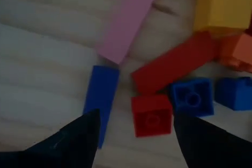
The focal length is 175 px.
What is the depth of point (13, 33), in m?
0.163
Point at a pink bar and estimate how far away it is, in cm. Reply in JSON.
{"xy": [126, 23], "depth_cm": 14.9}
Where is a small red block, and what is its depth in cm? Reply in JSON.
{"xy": [152, 115], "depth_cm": 15.1}
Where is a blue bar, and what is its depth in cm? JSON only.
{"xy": [101, 95], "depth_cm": 15.9}
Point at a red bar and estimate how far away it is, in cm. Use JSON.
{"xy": [175, 60], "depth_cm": 15.5}
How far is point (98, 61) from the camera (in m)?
0.167
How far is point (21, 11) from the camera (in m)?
0.160
